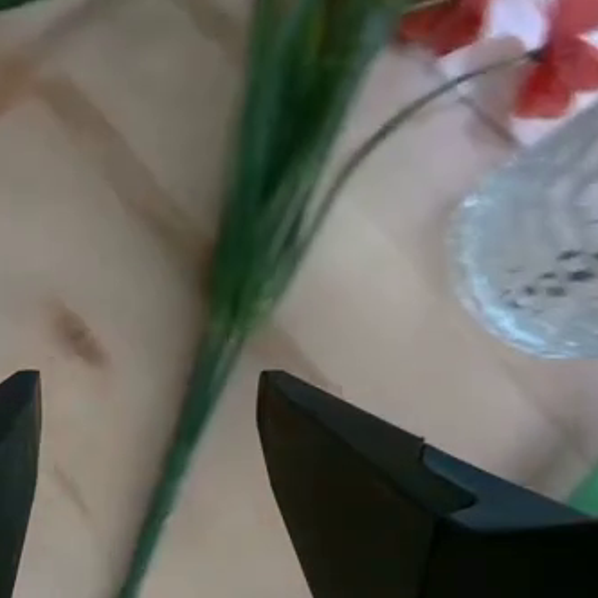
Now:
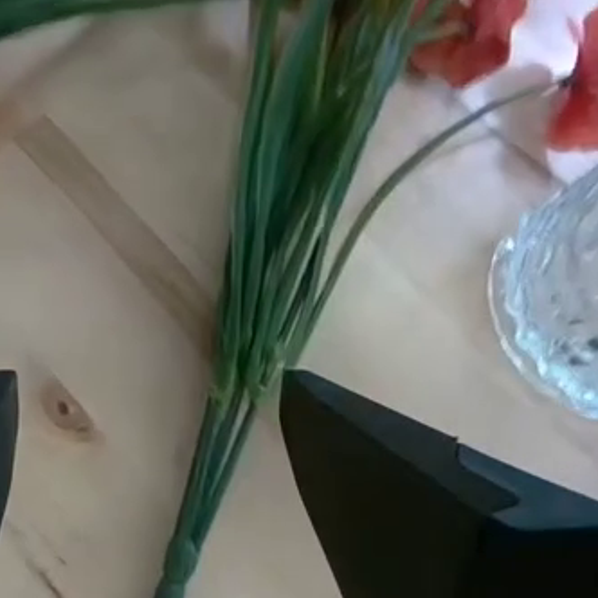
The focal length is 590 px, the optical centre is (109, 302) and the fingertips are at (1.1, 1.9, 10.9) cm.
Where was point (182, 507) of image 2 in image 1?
[177, 427]
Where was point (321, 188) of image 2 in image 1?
[309, 147]
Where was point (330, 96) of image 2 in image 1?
[321, 63]
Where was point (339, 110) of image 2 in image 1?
[327, 78]
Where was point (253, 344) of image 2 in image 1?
[243, 284]
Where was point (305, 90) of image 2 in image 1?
[298, 57]
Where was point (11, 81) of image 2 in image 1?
[34, 38]
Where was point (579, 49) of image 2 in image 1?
[546, 25]
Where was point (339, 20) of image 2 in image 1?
out of view
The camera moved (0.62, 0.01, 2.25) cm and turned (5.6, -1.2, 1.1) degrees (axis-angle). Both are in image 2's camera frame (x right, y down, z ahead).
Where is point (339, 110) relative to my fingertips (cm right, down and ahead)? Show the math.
Match in image 1: (327, 78)
Lens distortion: small
Corrected for the turn = (327, 78) rotated by (-5.6, 1.2, -1.1) degrees = (330, 136)
Disparity in y = 136 − 110 = 26 px
Pixels from centre = 136 − 302 = -166 px
Depth = (focal length × move down − pixels from centre × move ahead) ÷ disparity = (590 × 0.01 − (-166) × 2.25) ÷ 26 = (5.9 − (-373.5)) ÷ 26 = 379.4 ÷ 26 = 14.6 cm
Right of the camera = (x − centre x) × depth ÷ focal length = (339 − 109) × 14.6 ÷ 590 = 5.7 cm
Down from the camera = (y − centre y) × depth ÷ focal length = (110 − 302) × 14.6 ÷ 590 = -4.8 cm
Offset = (right, down, depth) − fingertips = (5.7, -4.8, 14.6) − (1.1, 1.9, 10.9) = (4.6, -6.7, 3.7) cm
Between the fingers? no
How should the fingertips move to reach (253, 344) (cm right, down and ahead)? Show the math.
Match in image 1: (243, 284)
Lens distortion: small
Corrected for the turn = (243, 284) rotated by (-5.6, 1.2, -1.1) degrees = (256, 339)
Disparity in y = 339 − 344 = -5 px, too small to triangulate
Estimated depth ≈ 14.2 cm
Right of the camera = (x − centre x) × depth ÷ focal length = (253 − 109) × 14.2 ÷ 590 = 3.5 cm
Down from the camera = (y − centre y) × depth ÷ focal length = (344 − 302) × 14.2 ÷ 590 = 1.0 cm
Offset = (right, down, depth) − fingertips = (3.5, 1.0, 14.2) − (1.1, 1.9, 10.9) = (2.4, -0.9, 3.3) cm
Between the fingers? no
